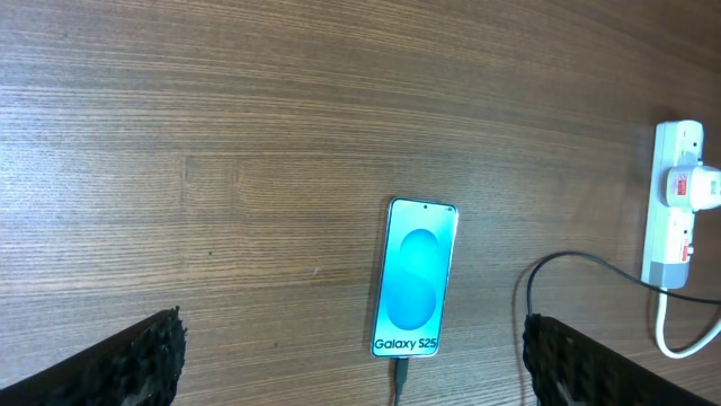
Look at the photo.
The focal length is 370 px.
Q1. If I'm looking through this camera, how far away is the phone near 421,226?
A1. 336mm

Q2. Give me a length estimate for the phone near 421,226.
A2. 146mm

